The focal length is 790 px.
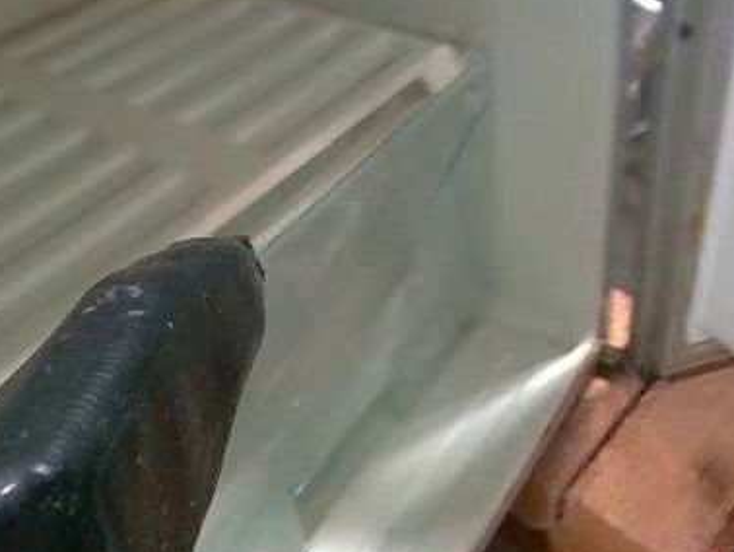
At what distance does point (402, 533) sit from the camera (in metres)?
0.489

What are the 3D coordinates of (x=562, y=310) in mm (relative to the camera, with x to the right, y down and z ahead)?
(144, 25, 571)

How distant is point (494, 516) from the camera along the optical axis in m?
0.496

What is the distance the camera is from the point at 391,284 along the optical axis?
48.2 centimetres

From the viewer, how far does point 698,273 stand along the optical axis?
0.501 m

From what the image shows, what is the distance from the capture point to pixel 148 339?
0.239ft

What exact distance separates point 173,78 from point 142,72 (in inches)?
0.82

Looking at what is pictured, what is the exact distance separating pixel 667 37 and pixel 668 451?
315 millimetres

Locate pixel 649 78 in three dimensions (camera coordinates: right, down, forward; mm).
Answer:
(160, -112, 426)

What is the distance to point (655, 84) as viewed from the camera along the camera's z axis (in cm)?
42.4

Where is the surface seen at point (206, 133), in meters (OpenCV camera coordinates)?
(-0.077, -0.070, 0.390)

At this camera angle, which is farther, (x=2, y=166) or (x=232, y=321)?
(x=2, y=166)

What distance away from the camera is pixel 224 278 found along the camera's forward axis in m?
0.090

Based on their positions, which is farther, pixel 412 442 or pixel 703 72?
pixel 412 442

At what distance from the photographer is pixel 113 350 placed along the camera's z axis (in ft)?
0.230

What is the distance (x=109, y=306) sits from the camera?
0.253 ft

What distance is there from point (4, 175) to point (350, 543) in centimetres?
28.2

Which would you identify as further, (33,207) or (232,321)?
(33,207)

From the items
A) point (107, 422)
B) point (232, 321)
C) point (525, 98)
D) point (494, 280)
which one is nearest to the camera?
point (107, 422)

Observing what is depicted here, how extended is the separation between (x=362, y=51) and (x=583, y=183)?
0.166 m

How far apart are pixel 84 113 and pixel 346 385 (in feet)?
0.686

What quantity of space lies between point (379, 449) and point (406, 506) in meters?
0.043

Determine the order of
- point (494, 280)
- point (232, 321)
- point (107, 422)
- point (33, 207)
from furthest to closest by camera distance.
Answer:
1. point (494, 280)
2. point (33, 207)
3. point (232, 321)
4. point (107, 422)
